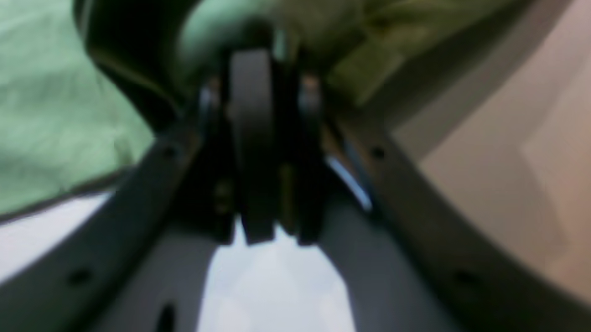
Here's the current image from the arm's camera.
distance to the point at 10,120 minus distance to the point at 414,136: 77 mm.
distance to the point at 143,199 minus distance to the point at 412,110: -90 mm.
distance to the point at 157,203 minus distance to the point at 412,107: -91 mm.
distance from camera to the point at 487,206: 151 mm.
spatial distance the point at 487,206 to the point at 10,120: 235 mm.
